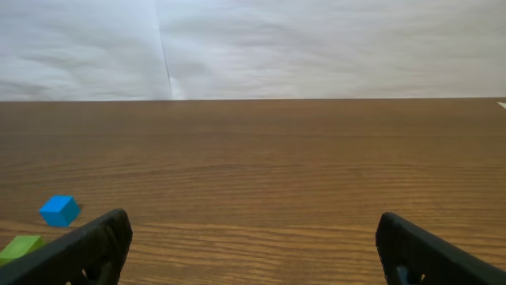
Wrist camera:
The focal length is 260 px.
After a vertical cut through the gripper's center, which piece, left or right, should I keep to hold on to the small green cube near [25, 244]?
Left.
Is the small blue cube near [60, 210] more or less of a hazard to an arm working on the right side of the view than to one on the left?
Less.
